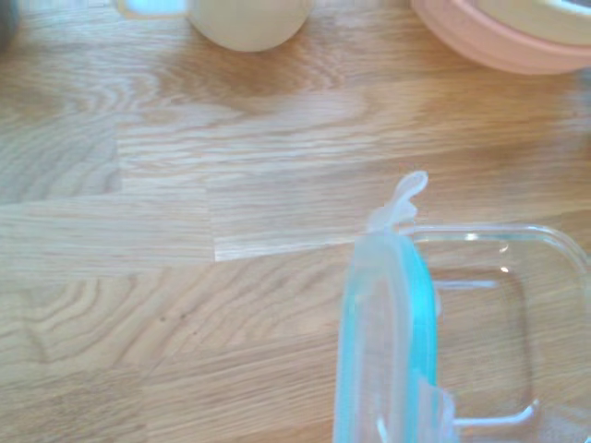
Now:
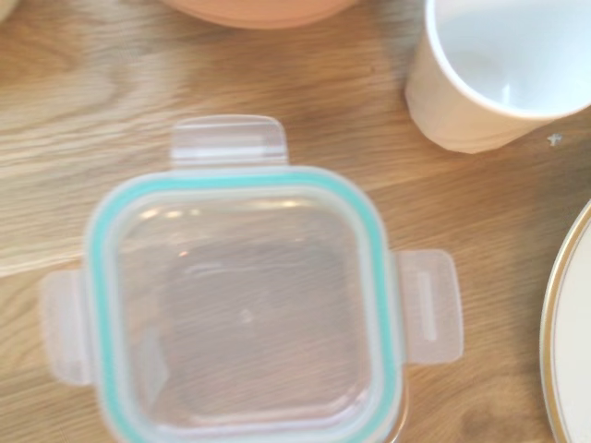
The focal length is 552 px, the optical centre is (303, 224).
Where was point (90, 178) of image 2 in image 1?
[343, 178]
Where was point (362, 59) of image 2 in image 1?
[567, 104]
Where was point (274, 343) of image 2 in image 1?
[486, 331]
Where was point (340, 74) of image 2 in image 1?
[549, 114]
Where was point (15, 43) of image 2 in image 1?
[290, 60]
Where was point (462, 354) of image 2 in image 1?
out of view
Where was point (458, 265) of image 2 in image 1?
out of view
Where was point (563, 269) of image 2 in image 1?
out of view
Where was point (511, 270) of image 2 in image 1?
out of view
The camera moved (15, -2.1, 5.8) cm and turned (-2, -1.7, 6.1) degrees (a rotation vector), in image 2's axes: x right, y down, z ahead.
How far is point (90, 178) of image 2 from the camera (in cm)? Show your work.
In image 1: (343, 178)
Lens distortion: small
Without the rotation = (343, 178) rotated by (2, 1.7, -6.1) degrees = (353, 154)
Shift in x = 353 - 90 = 263 px
Pixels from centre = 353 - 303 = 50 px
Depth = (focal length * move right - pixels from centre * move ahead) / shift = (552 * 15 - 50 * 5.8) / 263 = (8280 - 290) / 263 = 7990 / 263 = 30.4 cm
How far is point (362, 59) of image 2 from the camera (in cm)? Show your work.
In image 1: (567, 104)
Lens distortion: small
Without the rotation = (567, 104) rotated by (2, 1.7, -6.1) degrees = (574, 53)
Shift in x = 574 - 362 = 212 px
Pixels from centre = 574 - 303 = 271 px
Depth = (focal length * move right - pixels from centre * move ahead) / shift = (552 * 15 - 271 * 5.8) / 212 = (8280 - 1571.8) / 212 = 6708.2 / 212 = 31.6 cm
